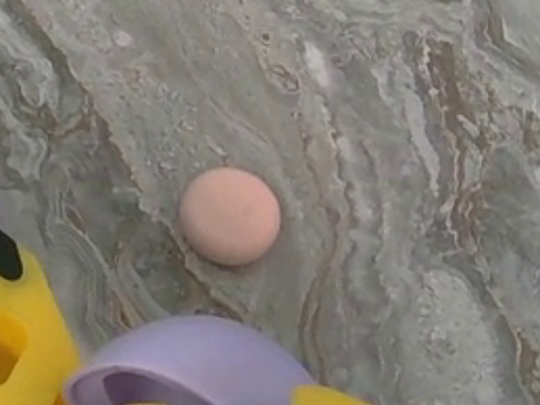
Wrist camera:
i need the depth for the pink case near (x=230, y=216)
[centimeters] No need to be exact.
about 39 cm

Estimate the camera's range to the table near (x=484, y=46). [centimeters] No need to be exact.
about 53 cm

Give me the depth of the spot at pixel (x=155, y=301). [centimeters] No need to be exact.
about 38 cm

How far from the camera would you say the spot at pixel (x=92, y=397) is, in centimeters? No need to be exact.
about 10 cm

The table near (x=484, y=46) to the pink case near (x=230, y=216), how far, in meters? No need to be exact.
about 0.23 m

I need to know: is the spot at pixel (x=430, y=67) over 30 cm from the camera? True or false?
true

